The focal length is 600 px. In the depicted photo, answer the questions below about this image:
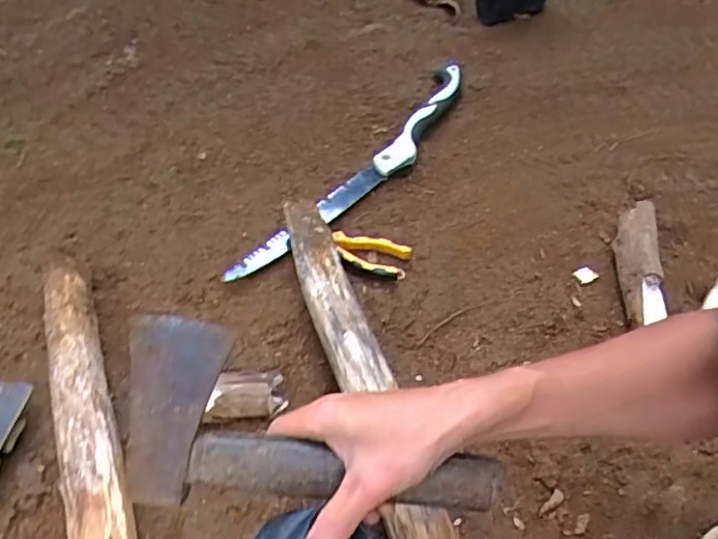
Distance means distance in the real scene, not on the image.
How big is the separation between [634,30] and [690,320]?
977 mm

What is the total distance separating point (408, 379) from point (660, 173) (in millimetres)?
524

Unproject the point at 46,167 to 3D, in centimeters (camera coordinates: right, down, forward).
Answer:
(-45.3, -14.8, 86.4)

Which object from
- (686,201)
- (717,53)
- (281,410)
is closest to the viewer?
(281,410)

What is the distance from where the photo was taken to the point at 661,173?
87.7 centimetres

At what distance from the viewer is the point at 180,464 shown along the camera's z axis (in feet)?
1.286

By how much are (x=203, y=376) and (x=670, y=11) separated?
51.28 inches

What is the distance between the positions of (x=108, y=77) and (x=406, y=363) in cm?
74.5

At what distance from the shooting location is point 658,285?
0.688 metres

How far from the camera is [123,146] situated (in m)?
0.895

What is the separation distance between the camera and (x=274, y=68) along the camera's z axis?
1.020m

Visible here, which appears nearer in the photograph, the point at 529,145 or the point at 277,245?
the point at 277,245

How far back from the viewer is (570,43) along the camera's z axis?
1136mm

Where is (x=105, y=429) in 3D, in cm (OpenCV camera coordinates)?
(-22.5, 14.2, 52.9)

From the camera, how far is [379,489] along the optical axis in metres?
0.368

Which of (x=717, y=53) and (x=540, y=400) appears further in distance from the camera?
(x=717, y=53)

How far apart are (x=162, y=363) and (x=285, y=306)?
1.029 ft

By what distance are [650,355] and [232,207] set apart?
56.0 cm

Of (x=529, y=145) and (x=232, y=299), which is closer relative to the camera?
(x=232, y=299)

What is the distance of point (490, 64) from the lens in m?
1.035

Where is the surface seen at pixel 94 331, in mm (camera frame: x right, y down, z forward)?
(-271, 63, 612)

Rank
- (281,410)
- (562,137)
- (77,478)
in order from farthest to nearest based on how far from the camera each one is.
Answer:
1. (562,137)
2. (281,410)
3. (77,478)

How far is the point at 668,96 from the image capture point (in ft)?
3.387
